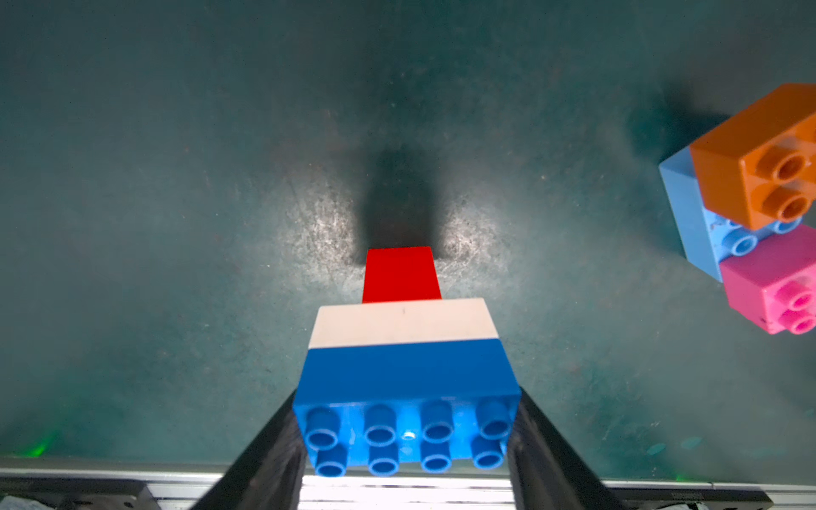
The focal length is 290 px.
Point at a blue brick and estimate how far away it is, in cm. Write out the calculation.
Pixel: (440, 385)
Edge pixels: (295, 415), (518, 402)
Apparent size = sqrt((518 - 295)^2 + (415 - 402)^2) = 223 px
Real size ≈ 5.9 cm
Depth = focal length * real size / apparent size = 290 * 5.9 / 223 = 7.7 cm
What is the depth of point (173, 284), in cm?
14.6
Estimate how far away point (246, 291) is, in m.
0.149
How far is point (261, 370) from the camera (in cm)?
17.8
